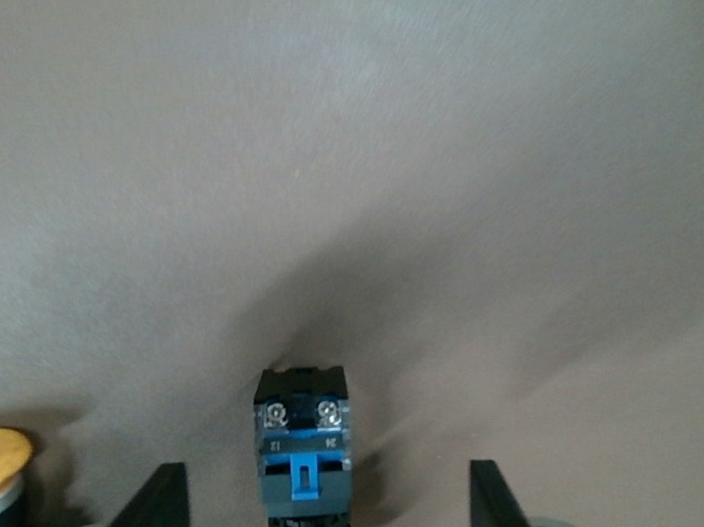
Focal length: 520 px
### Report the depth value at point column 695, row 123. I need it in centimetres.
17.9

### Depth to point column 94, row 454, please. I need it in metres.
0.189

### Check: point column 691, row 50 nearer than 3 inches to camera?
nope

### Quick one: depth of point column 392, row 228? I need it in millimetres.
180

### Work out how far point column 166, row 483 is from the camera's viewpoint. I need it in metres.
0.135

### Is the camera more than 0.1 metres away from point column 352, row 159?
yep

